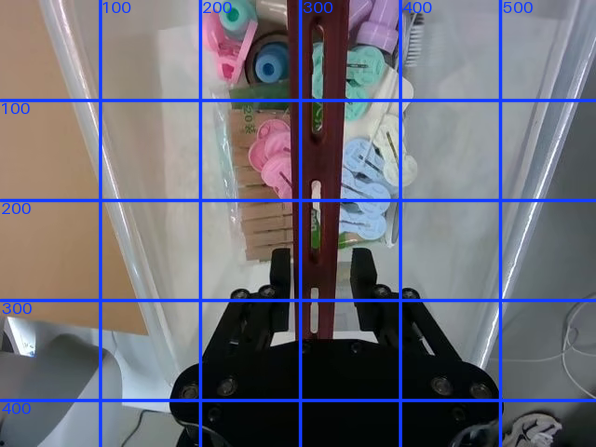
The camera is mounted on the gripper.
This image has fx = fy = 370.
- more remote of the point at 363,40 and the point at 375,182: the point at 375,182
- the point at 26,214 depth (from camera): 16.1 inches
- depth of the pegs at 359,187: 11.3 inches
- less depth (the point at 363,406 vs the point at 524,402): the point at 363,406
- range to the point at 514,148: 11.7 inches
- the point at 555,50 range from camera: 10.1 inches
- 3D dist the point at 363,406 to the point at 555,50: 11.3 inches
